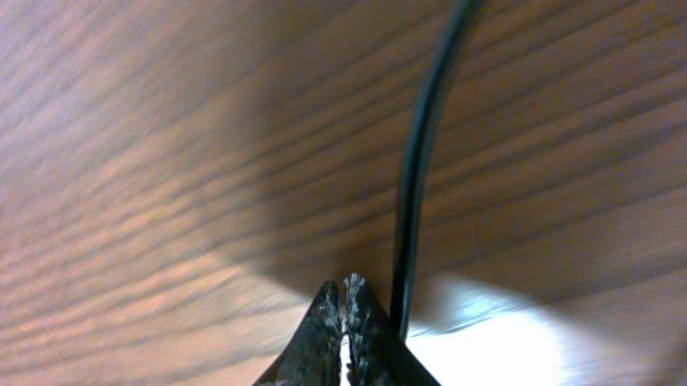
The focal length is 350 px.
Input: what is distance of the spot at pixel (167, 194) to the camera
Output: Approx. 106mm
Input: what is distance of the spot at pixel (248, 356) to the camera
Output: Approx. 114mm
Input: what is distance of the spot at pixel (110, 235) to the camera
Output: Approx. 115mm
Input: what is distance of the spot at pixel (108, 212) to the camera
Output: Approx. 113mm
Input: what is distance of the spot at pixel (632, 45) to the camera
Output: Approx. 71mm
